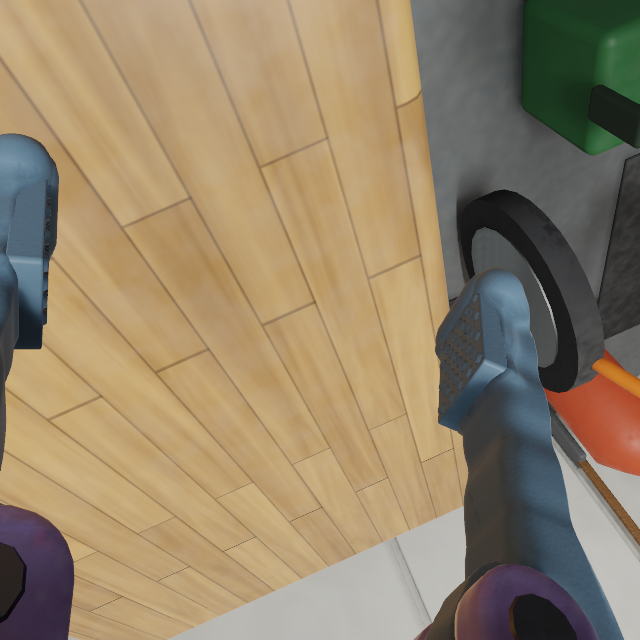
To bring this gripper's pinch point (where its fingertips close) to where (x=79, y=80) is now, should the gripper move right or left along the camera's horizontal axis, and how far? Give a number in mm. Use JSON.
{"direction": "left", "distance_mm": 144}

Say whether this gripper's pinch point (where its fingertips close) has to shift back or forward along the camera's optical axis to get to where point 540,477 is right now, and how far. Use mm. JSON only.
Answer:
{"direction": "back", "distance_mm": 45}

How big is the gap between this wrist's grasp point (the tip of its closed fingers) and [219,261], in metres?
0.347

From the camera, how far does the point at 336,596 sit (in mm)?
2628

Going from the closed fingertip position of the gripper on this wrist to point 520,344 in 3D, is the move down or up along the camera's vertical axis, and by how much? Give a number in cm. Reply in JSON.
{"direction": "down", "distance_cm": 2.2}

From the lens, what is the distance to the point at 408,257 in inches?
21.29

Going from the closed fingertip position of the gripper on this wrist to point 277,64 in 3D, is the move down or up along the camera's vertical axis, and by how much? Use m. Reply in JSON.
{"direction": "up", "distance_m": 0.164}

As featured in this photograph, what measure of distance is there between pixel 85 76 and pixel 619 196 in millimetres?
1955

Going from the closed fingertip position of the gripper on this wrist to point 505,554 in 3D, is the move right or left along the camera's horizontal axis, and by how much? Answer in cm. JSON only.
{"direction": "right", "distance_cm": 4.0}

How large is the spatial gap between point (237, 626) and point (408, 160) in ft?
9.266

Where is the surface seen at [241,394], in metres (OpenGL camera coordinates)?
(-0.091, -0.086, -0.607)

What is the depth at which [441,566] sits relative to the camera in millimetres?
2495

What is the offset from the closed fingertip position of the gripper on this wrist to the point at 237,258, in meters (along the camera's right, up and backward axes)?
(-0.063, 0.039, -0.340)

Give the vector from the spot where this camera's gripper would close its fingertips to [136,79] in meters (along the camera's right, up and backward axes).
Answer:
(-0.111, 0.144, -0.215)

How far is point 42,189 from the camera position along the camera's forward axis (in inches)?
4.08

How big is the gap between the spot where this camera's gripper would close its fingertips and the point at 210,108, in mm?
286

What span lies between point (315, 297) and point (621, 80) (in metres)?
1.012

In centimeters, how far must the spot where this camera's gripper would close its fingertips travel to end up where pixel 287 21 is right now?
28.8

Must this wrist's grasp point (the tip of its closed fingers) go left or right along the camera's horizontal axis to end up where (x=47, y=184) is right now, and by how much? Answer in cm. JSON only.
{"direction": "left", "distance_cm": 4.3}

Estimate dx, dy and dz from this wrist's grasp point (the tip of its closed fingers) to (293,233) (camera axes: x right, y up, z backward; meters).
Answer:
(-0.012, 0.062, -0.341)
